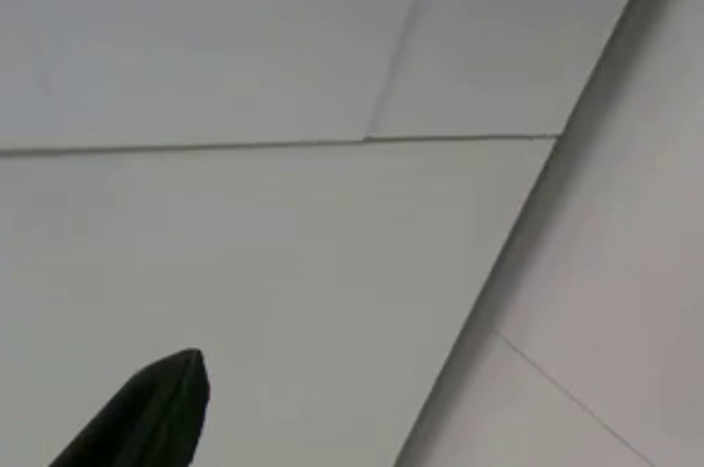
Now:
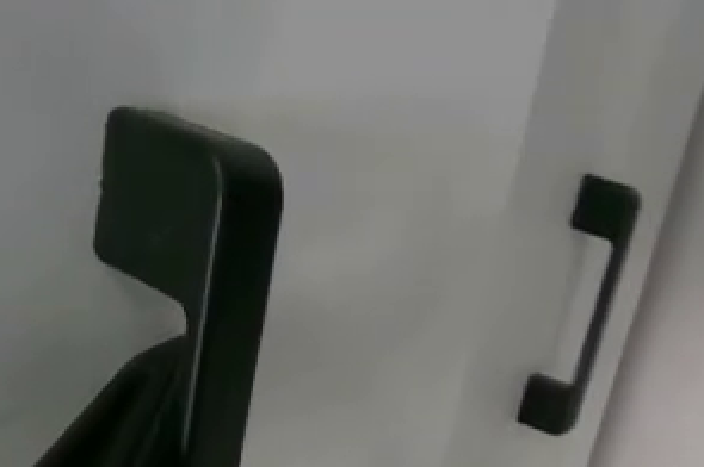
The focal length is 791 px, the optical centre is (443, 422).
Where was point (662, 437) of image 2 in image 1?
out of view
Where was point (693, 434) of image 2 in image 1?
out of view
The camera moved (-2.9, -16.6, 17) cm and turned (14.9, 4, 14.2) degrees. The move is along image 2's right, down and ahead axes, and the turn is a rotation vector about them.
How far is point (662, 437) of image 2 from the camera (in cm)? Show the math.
In image 1: out of view, so can't triangulate
Depth by eye ≈ 49.7 cm
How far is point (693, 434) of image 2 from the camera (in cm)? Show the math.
In image 1: out of view, so can't triangulate
Depth by eye ≈ 48.9 cm
